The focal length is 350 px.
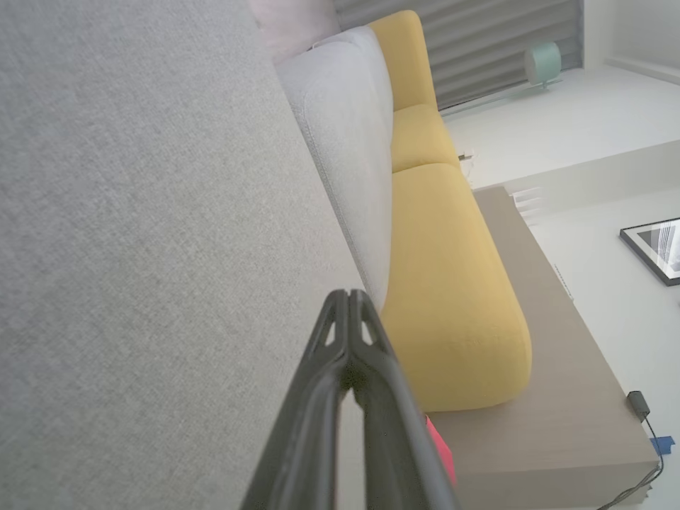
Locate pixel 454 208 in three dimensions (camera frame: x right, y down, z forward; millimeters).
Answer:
(429, -174, 1306)

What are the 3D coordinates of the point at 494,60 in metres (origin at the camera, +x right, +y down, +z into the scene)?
(1.460, -1.848, 3.304)

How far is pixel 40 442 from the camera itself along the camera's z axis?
0.407 ft

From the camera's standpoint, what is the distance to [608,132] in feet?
6.734

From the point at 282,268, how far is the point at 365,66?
1.319 meters

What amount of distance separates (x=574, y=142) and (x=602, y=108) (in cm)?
55.2

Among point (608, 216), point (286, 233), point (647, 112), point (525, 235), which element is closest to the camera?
point (286, 233)

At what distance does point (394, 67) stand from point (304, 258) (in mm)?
2753

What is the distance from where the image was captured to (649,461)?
73.0 centimetres

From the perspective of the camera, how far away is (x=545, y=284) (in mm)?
1273

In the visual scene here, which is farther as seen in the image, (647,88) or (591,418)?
(647,88)

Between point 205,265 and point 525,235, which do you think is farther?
point 525,235

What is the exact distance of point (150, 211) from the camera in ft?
0.605

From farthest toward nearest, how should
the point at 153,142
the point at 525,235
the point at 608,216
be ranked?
the point at 608,216, the point at 525,235, the point at 153,142

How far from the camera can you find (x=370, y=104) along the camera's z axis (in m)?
1.176

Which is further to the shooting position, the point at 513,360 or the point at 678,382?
the point at 678,382

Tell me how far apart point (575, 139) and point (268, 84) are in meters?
2.373

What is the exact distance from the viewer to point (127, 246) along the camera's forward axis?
0.552ft

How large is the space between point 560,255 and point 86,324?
2006mm

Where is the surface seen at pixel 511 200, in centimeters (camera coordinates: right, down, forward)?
(90.8, -29.1, 183.0)

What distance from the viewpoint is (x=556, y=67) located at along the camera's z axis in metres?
2.800

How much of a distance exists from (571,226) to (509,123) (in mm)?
1143

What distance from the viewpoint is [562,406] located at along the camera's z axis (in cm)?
89.9
